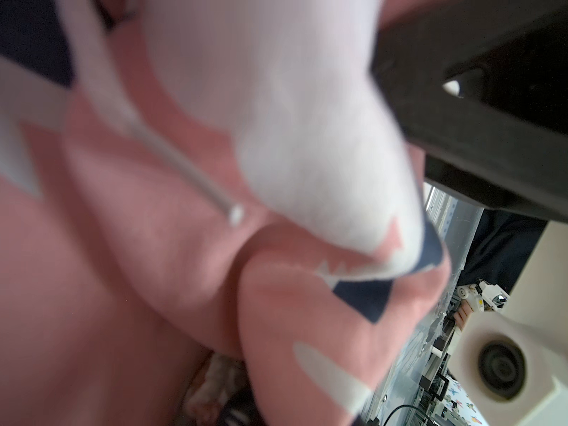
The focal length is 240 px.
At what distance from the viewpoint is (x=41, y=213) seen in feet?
0.155

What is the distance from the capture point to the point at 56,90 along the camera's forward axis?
0.159ft

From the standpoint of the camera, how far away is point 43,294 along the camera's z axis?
0.163 ft

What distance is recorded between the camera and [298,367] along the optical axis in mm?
55

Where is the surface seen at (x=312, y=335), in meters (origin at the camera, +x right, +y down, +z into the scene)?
(0.007, 0.026, 0.054)

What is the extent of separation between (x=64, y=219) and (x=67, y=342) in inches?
1.02

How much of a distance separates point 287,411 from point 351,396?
16 millimetres

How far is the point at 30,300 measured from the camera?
0.049 meters

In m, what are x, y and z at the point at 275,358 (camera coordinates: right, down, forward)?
(-0.002, 0.032, 0.057)

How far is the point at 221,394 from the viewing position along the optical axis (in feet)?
0.236

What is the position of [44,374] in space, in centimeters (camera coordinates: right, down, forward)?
(-4.9, 3.1, 5.4)

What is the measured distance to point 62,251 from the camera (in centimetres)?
5.0

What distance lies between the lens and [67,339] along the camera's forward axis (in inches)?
2.17

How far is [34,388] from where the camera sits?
0.177ft
